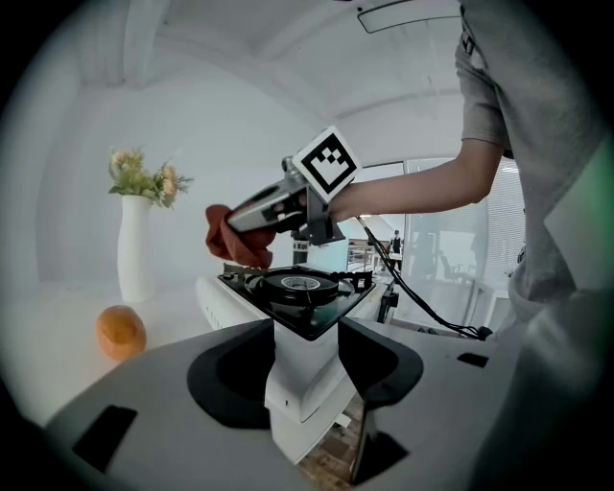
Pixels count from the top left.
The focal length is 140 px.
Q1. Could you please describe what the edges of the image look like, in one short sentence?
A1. The corners are dark, with a rounded fisheye-style border around the view.

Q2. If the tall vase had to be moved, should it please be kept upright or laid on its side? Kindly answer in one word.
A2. Upright

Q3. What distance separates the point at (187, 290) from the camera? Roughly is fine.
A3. 79 centimeters

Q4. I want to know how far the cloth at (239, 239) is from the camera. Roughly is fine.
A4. 20 centimeters

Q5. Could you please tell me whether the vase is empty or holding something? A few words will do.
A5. Holding flowers

